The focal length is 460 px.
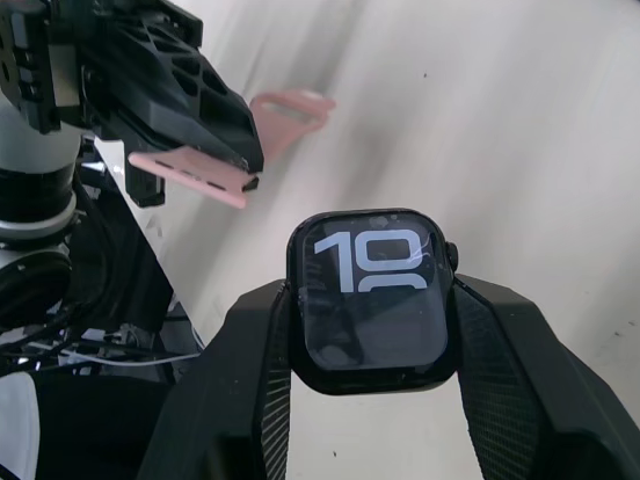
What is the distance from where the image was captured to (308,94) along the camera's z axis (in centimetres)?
19.0

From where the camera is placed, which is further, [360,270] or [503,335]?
[360,270]

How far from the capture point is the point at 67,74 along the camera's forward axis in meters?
0.151

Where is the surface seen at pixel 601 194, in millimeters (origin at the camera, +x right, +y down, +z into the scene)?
(81, -13, 131)

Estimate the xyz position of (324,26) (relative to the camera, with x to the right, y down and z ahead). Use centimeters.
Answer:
(0.2, -12.5, 26.8)

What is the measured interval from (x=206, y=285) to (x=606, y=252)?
0.779 ft

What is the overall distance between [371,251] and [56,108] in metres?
0.124

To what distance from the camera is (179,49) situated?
145 millimetres

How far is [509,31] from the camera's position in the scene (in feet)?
0.553

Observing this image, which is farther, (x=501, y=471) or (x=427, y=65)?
(x=427, y=65)

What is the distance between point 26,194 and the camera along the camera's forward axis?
257 millimetres

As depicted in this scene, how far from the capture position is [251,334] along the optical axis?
74 millimetres

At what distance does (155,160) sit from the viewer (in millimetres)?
128

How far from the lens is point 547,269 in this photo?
0.138 m

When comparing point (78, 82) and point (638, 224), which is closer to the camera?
point (638, 224)

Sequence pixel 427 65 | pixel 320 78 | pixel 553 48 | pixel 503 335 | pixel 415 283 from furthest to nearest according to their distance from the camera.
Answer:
pixel 320 78 → pixel 427 65 → pixel 553 48 → pixel 415 283 → pixel 503 335

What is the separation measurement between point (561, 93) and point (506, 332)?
11.1 centimetres

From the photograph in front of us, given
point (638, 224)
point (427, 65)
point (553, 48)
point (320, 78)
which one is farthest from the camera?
point (320, 78)

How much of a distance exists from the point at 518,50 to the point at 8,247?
29.0 centimetres

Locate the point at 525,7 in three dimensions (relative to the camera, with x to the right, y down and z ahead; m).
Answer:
(0.075, -0.085, 0.166)

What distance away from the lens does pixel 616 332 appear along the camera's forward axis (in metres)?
0.120

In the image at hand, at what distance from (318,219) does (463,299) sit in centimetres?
3.5

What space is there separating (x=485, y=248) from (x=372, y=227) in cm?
7.4
